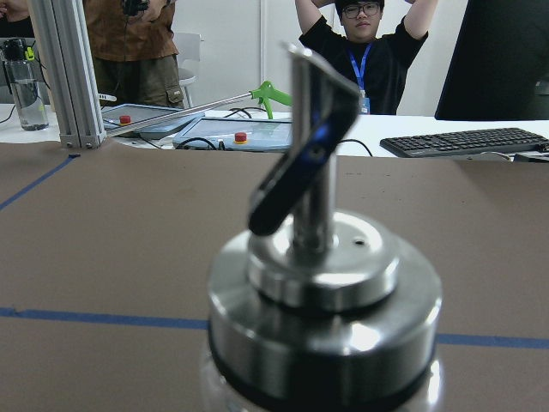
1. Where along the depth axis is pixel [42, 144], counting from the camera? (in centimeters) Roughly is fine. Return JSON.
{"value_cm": 67}
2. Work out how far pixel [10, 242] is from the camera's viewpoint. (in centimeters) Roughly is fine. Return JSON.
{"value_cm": 41}
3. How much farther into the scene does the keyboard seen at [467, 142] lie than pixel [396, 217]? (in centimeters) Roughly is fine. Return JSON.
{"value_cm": 53}
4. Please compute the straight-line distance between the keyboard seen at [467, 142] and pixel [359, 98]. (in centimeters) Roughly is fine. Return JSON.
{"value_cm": 98}
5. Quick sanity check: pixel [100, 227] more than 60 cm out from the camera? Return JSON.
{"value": false}
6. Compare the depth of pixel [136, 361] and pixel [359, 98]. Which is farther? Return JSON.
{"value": "pixel [136, 361]"}
